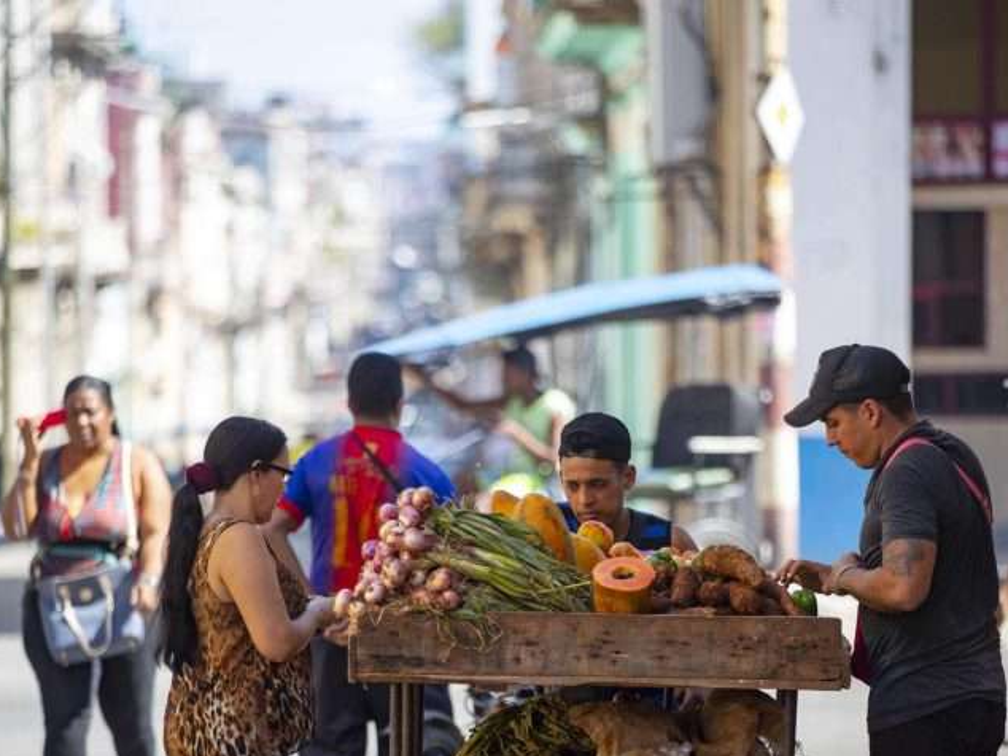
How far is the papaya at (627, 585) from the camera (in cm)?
907.9
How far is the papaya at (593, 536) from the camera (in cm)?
1021.9
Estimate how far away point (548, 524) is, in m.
9.783
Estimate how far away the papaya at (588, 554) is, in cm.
987.3
